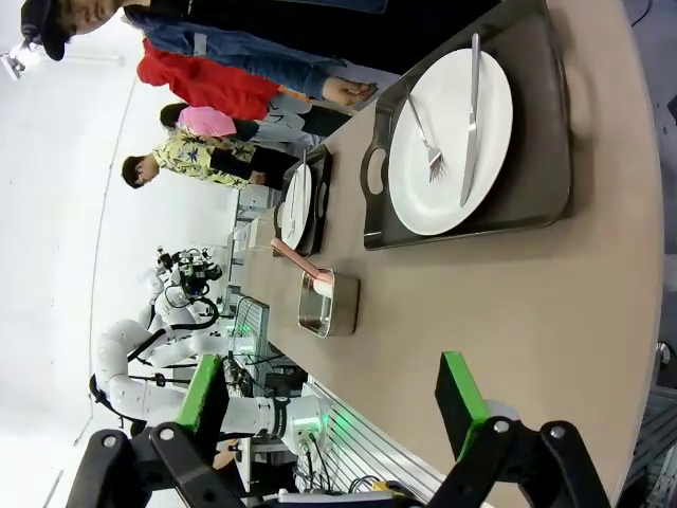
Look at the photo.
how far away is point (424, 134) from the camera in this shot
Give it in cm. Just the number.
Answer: 53.5
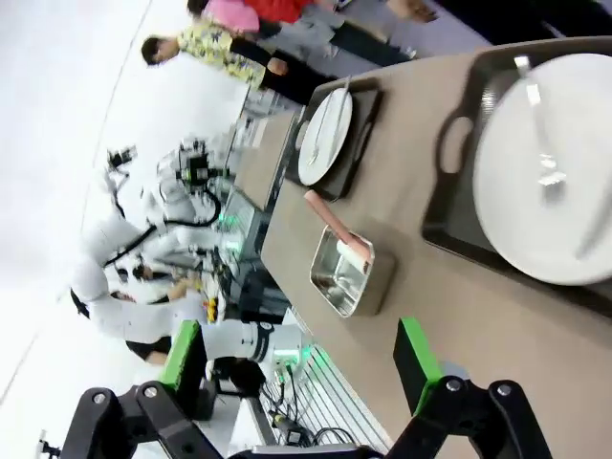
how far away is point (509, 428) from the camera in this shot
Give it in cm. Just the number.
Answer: 7.9
